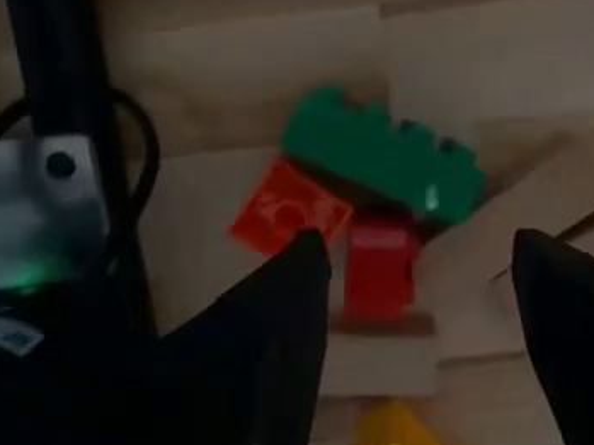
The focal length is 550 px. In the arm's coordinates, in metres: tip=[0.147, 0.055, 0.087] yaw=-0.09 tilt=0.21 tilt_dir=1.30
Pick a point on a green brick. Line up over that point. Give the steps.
Green brick: pixel (417, 167)
Spot straight below the gripper: (399, 185)
Gap right in the picture ≈ 0.006 m
Gap up in the picture ≈ 0.006 m
Picture right, in the arm's axes = (cos(yaw), sin(yaw)) = (cos(-0.09), sin(-0.09)) = (0.996, -0.090)
Picture up, in the arm's axes = (-sin(yaw), cos(yaw)) = (0.090, 0.996)
Move = gap right * picture right + gap up * picture up = 0.006 * (0.996, -0.090) + 0.006 * (0.090, 0.996) = (0.007, 0.005) m
New position = tip + move = (0.147, 0.055) + (0.007, 0.005) = (0.154, 0.060) m
Distance to move = sqrt(0.007^2 + 0.005^2) = 0.009 m
Already lined up (within 0.02 m)? 0.009 < 0.02, so yes
